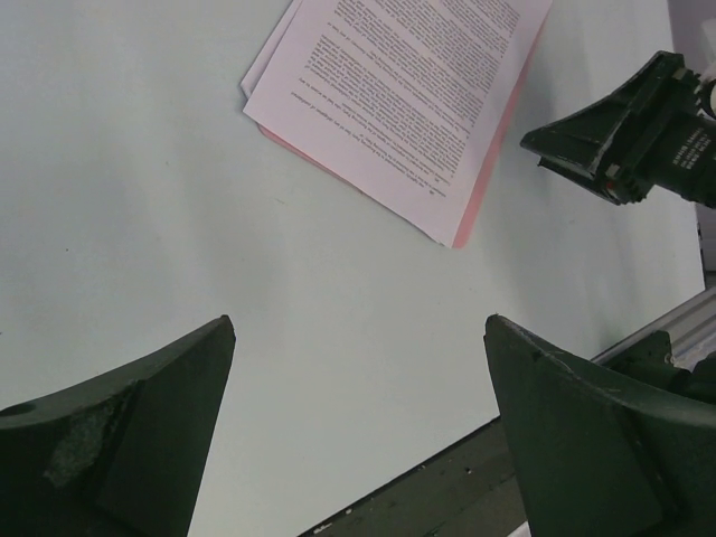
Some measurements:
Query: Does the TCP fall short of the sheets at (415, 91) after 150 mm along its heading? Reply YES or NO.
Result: YES
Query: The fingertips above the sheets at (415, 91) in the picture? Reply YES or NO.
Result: NO.
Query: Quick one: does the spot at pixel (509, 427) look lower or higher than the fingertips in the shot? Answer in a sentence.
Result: In the shot, the spot at pixel (509, 427) appears lower than the fingertips.
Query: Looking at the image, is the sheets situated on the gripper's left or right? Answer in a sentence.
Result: The sheets lie to the gripper's right.
